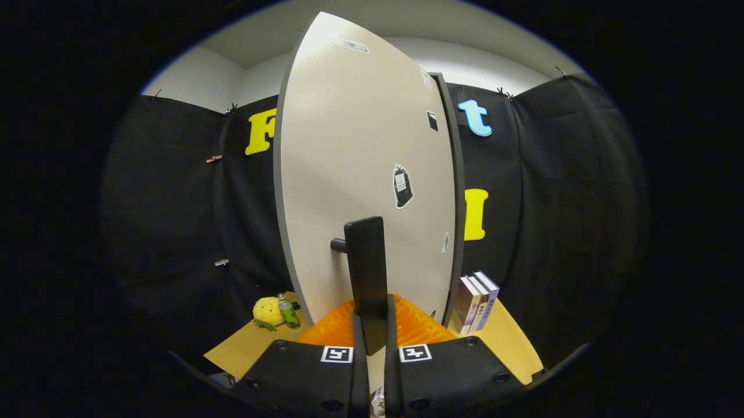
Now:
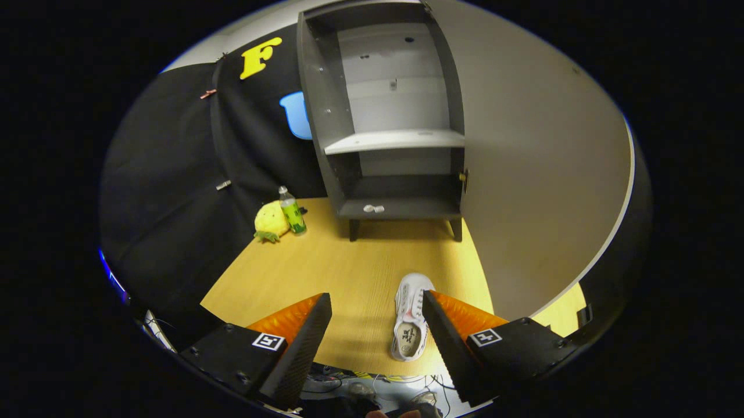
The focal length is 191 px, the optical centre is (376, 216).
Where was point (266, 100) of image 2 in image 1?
[267, 192]
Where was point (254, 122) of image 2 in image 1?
[255, 214]
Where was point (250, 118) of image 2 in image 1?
[251, 208]
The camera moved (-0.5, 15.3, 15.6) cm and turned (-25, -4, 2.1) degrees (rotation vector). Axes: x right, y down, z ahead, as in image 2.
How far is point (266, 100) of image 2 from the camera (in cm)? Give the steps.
Match in image 1: (267, 192)
Lens distortion: too large to triangulate
Depth ~ 61.4 cm
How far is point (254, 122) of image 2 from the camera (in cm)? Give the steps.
Match in image 1: (255, 214)
Lens distortion: too large to triangulate
Depth ~ 66.7 cm
